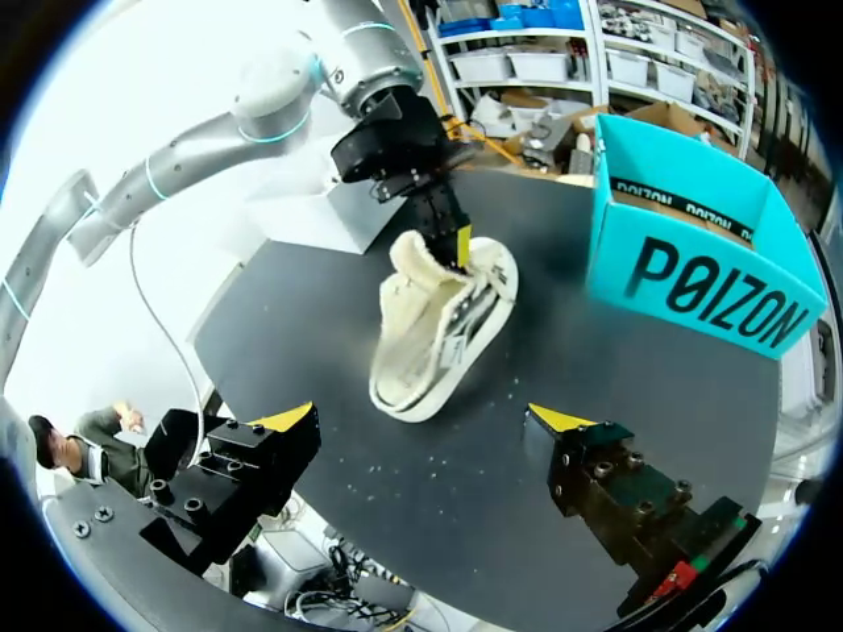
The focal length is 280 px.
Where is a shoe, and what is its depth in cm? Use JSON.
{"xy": [443, 315], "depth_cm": 26.0}
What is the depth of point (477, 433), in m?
0.279
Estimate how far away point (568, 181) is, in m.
1.235
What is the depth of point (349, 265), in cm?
49.7
